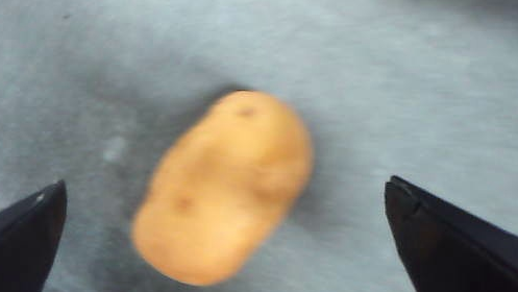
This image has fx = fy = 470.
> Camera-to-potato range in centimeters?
roughly 20.5 cm
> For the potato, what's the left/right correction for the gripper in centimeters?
right by 0.3 cm
